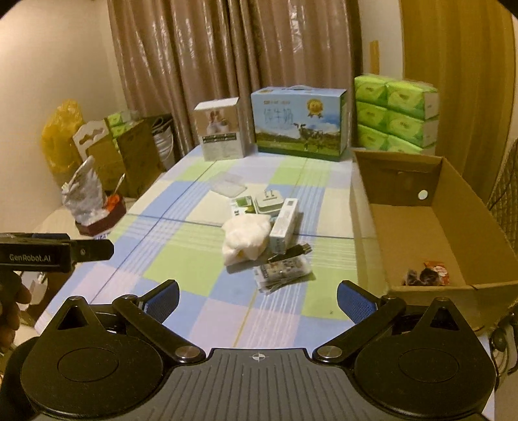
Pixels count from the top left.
Can you tell me if the white cloth at column 247, row 231 is right or left of the cardboard box at column 400, row 230 in this shot?
left
Check this for me: is the white cloth at column 247, row 231 narrower than 1.7 inches? Reply YES or NO.
NO
